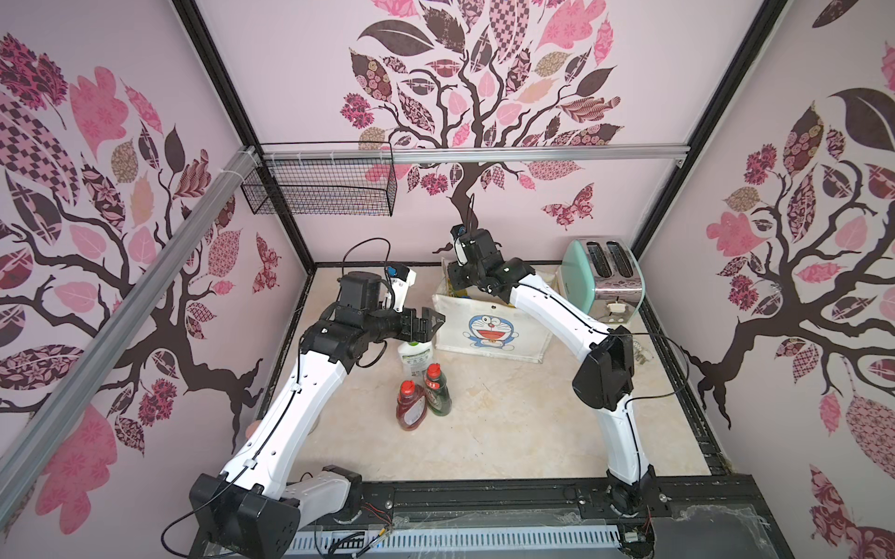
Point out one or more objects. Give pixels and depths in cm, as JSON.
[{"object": "black corner frame post", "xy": [223, 78], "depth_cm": 77.6}, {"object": "black wire basket", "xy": [356, 178], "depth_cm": 97.2}]
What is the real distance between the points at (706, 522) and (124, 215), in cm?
128.1
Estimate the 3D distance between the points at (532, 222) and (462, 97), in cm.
48.1
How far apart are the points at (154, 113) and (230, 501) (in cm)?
69.5
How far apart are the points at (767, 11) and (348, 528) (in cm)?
139.7
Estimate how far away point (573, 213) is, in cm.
116.1
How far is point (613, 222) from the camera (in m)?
1.183
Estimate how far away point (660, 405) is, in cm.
90.2
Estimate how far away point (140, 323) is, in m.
0.567
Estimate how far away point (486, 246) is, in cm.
67.9
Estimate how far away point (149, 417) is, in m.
0.625
